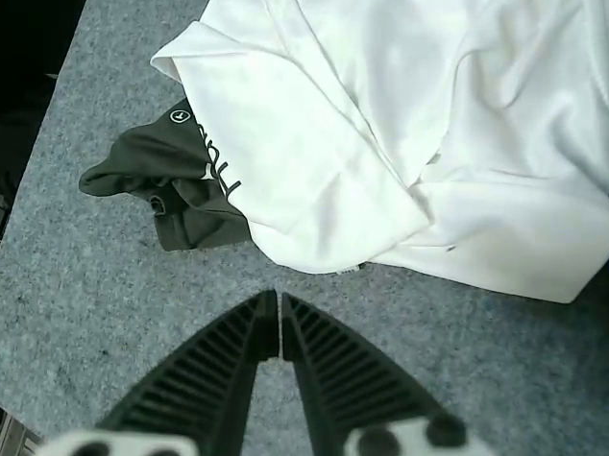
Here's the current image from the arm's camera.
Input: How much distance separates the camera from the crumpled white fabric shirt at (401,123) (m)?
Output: 0.214
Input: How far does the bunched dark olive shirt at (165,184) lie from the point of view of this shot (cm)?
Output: 26.2
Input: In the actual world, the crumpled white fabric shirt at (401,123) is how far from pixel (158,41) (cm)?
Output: 23.4
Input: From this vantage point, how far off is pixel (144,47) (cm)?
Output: 35.5
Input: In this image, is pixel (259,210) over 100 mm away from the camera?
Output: Yes.
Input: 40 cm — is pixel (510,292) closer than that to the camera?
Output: Yes.
